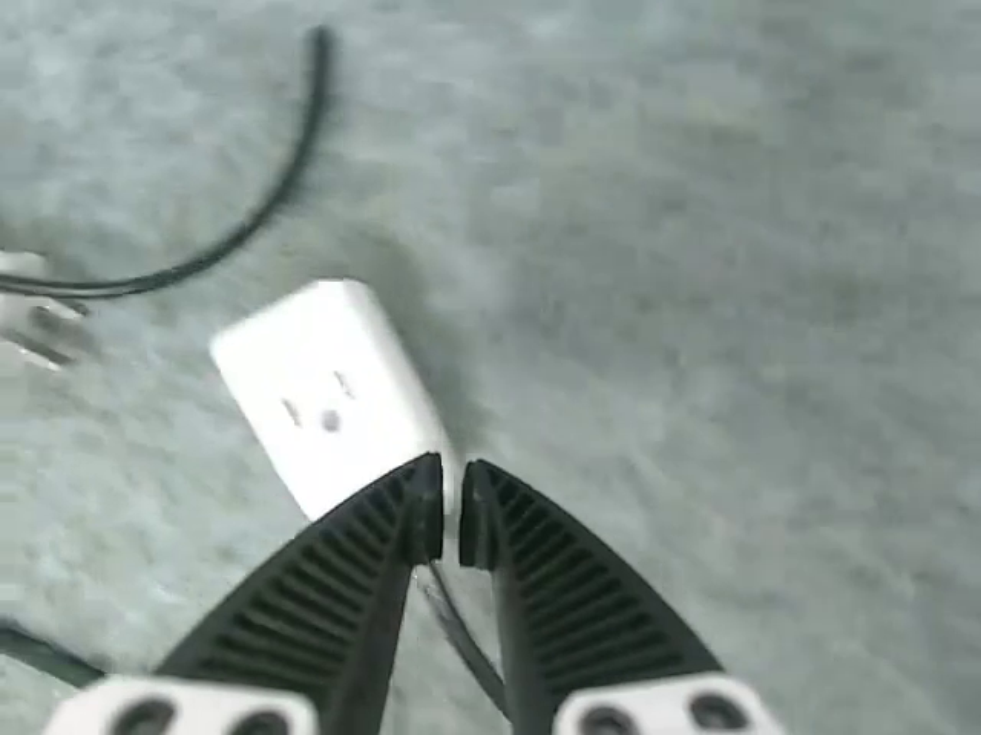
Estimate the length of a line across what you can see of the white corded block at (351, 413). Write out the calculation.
Actual span ≈ 3.3 cm
Opposite edges: (270, 457), (418, 378)
Apparent span = √((418 - 270)² + (457 - 378)²) = 168 px
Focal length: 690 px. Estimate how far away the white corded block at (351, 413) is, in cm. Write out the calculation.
Distance = focal length × actual span / apparent span = 690 × 3.3 / 168 = 13.6 cm
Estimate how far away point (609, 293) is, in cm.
15.1
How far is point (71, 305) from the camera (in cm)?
15.6
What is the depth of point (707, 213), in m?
0.147
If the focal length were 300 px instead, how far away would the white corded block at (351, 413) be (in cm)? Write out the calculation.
Distance = focal length × actual span / apparent span = 300 × 3.3 / 168 = 5.9 cm
